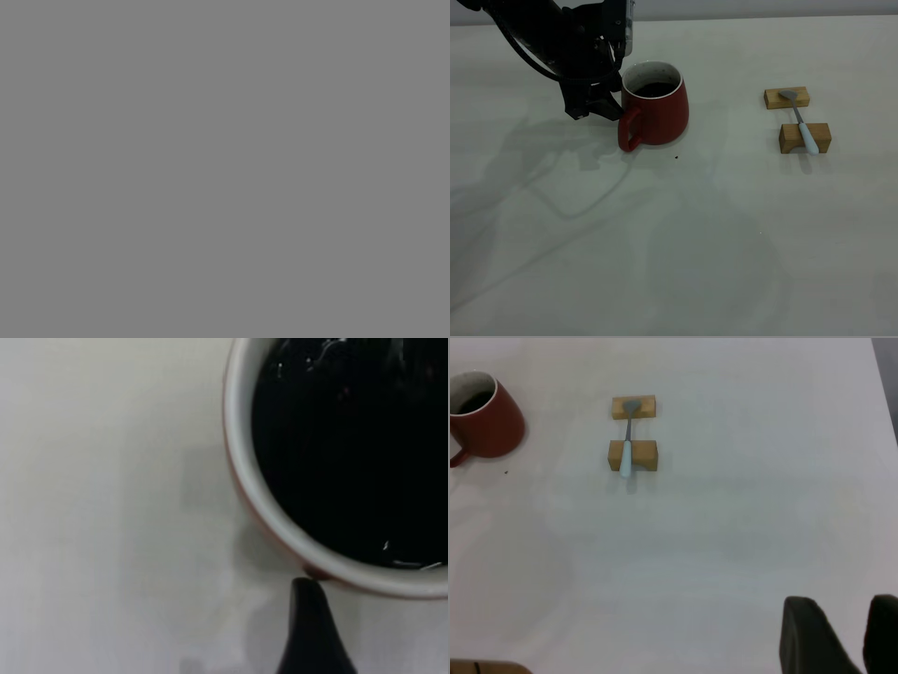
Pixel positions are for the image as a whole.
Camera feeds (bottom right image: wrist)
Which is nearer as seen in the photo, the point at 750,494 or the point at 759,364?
the point at 750,494

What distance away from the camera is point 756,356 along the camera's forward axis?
0.649 metres

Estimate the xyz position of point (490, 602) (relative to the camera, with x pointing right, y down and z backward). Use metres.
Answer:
(-0.203, 0.105, -0.485)

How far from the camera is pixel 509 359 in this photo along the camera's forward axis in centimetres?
67.4

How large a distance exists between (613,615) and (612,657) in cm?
4.4

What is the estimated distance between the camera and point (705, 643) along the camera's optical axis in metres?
0.450

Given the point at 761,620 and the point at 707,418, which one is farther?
the point at 707,418

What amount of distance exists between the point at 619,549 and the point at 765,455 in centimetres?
22.7

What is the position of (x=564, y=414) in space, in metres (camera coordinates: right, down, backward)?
(-0.152, -0.136, -0.613)

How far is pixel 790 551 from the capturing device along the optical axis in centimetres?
49.5

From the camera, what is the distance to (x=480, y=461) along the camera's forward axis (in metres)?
0.581

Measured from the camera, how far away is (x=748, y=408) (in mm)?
601

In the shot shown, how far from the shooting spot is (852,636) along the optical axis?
0.446 m

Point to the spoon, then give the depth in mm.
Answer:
[627, 457], 528 mm

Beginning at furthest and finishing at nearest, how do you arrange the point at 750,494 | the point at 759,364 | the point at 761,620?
the point at 759,364, the point at 750,494, the point at 761,620

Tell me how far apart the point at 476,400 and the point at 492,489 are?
12.5 centimetres

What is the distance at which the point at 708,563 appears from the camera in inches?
19.40

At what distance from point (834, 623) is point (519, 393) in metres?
0.528
